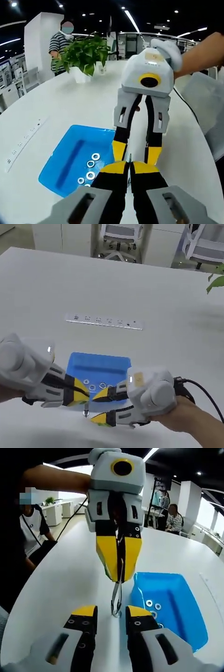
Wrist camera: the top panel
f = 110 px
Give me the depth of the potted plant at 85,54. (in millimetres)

529 mm

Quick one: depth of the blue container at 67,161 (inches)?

8.8 in

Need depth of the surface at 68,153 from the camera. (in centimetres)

23.5 cm

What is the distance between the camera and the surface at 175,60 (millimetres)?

113 mm

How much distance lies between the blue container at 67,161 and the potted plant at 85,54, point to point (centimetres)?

53.4 cm

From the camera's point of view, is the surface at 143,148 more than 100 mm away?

Yes

